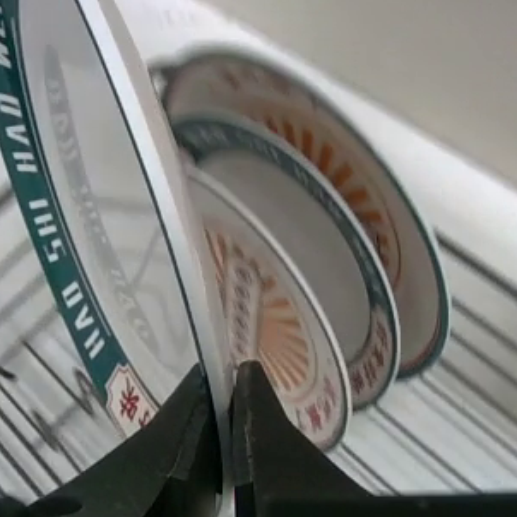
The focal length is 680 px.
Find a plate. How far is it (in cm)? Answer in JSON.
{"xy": [281, 189], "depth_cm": 31.9}
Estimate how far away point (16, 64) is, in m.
0.216
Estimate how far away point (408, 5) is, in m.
0.409
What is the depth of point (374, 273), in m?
0.299
